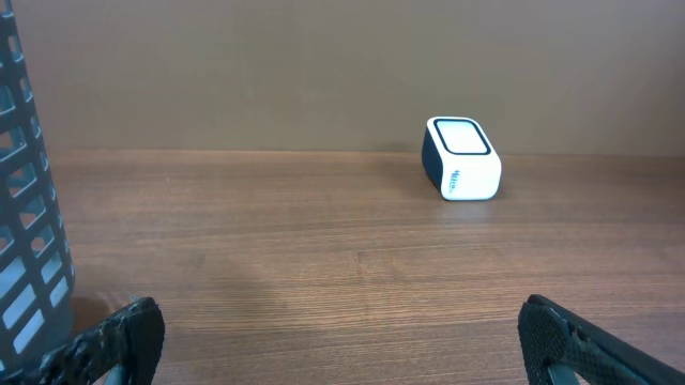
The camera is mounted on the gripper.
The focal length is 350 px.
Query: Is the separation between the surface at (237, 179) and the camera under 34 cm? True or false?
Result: false
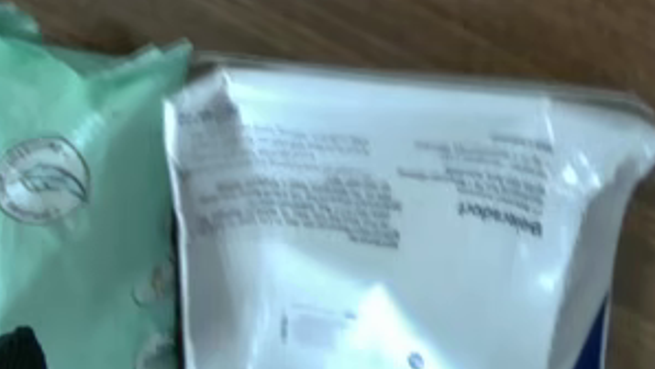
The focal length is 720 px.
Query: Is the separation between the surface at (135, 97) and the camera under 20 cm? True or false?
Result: true
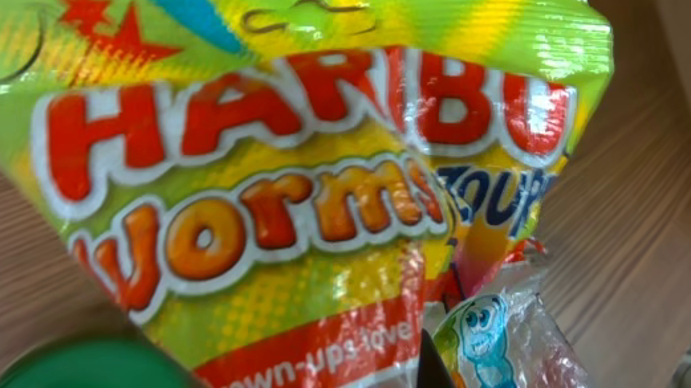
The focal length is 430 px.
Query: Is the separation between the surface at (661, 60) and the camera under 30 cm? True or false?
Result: false
